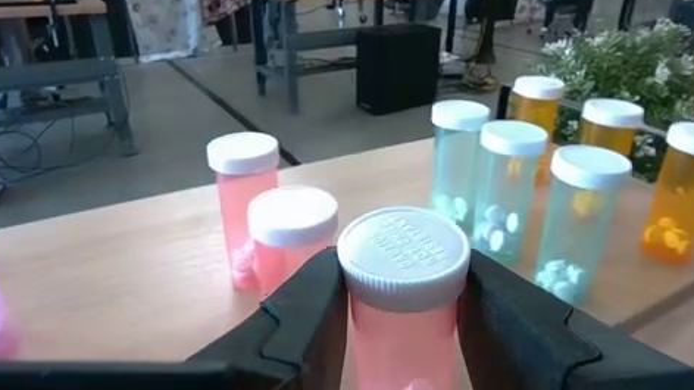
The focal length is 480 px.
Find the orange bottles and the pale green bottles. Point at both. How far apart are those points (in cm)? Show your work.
Orange bottles: at (687, 192), depth: about 20.9 cm
Pale green bottles: at (509, 184), depth: about 20.2 cm
Difference across the image: about 8.1 cm
Depth difference = 20.9 - 20.2 = 0.7 cm
Distance = sqrt(difference across the image^2 + depth difference^2) = sqrt(8.1^2 + 0.7^2) = 8.1 cm
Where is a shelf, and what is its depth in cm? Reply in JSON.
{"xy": [156, 250], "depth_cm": 22.7}
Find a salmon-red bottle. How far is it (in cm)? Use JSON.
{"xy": [400, 317], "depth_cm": 9.3}
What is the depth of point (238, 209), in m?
0.187
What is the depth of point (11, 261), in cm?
21.7
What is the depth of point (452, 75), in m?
4.168
